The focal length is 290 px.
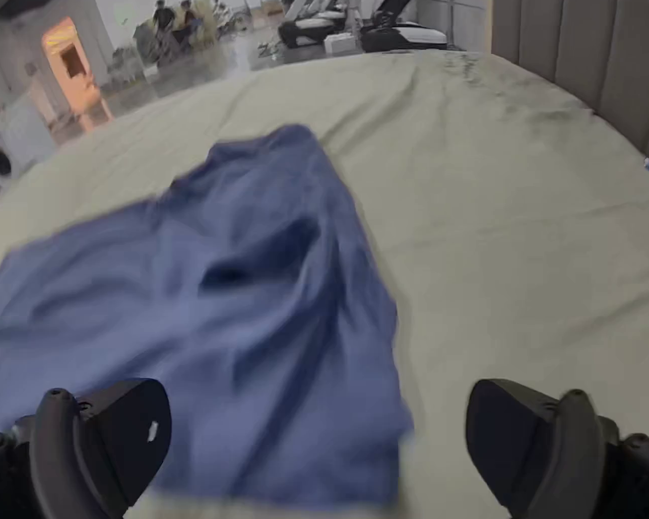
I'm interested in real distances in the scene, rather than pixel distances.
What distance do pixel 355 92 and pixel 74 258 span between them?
561 millimetres

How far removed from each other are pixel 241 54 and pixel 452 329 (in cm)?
495.1

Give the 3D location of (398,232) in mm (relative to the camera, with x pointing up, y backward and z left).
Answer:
(25, -261, -69)

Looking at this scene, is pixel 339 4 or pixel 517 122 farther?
pixel 339 4

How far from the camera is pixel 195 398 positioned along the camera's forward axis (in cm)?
17.2

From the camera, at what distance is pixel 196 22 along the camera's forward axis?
4.537 metres

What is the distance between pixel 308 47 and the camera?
3.072m

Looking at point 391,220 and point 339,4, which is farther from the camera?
point 339,4

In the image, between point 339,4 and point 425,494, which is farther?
point 339,4

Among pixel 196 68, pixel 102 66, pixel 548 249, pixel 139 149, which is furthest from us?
pixel 102 66

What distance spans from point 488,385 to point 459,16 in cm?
350.0

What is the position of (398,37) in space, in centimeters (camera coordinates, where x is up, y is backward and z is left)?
(170.1, -172.2, -58.1)

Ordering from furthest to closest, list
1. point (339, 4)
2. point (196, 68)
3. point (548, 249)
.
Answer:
point (196, 68)
point (339, 4)
point (548, 249)

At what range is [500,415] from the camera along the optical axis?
2.65 inches

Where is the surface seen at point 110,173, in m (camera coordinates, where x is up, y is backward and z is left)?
(0.169, -0.446, 0.422)

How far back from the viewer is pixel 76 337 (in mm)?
205

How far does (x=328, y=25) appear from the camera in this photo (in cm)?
285.6

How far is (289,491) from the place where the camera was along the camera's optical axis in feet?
0.442

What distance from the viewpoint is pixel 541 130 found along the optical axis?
0.363 m

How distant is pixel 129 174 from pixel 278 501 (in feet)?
1.719

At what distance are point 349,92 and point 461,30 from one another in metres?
2.946

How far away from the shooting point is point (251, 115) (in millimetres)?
498

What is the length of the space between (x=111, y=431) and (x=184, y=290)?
0.187 m
